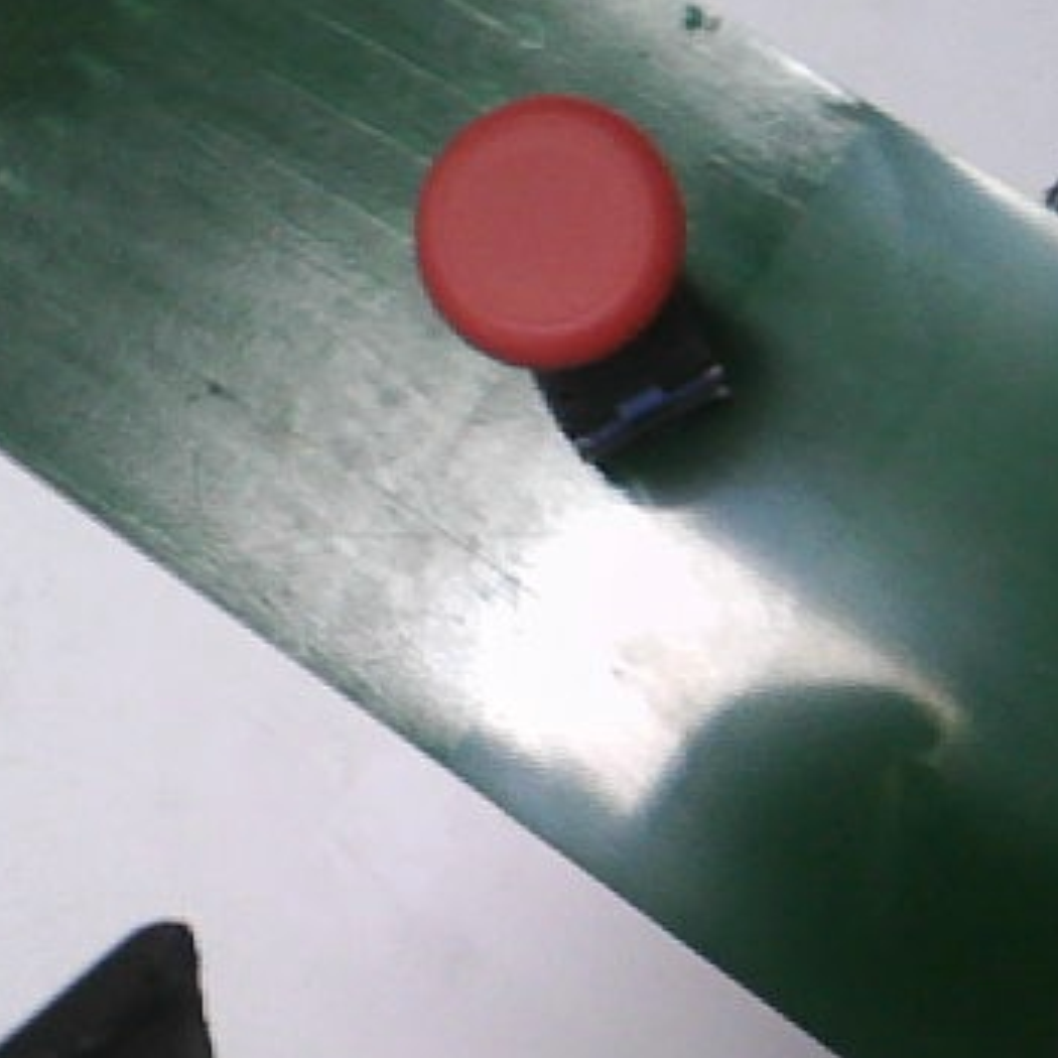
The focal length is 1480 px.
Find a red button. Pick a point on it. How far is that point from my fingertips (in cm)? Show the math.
Where the fingertips would meet: at (667, 1022), depth ≈ 11.7 cm
Red button: at (554, 210), depth ≈ 19.0 cm
Forward = object depth − fingertip depth = 19.0 − 11.7 = 7.3 cm
Right of the fingertips ≈ -1.2 cm
Down from the fingertips ≈ -8.3 cm
Distance = √(forward² + right² + down²) = √(7.3² + (-1.2)² + (-8.3)²) = 11.1 cm
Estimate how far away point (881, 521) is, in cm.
26.6
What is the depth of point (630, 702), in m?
0.270
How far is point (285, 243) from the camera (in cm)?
28.4
